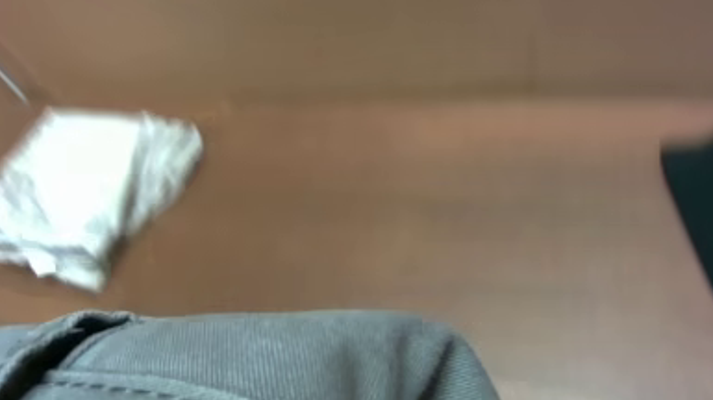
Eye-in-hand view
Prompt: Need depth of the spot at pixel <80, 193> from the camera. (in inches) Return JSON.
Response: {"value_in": 33.1}

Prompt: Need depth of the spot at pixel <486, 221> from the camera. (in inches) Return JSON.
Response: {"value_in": 27.4}

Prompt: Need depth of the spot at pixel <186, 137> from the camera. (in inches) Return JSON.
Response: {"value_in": 34.0}

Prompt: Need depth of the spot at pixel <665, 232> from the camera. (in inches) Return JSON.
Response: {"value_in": 25.1}

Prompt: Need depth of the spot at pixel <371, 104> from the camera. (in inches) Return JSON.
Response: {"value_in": 33.6}

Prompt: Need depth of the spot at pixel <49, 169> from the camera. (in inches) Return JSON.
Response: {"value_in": 34.6}

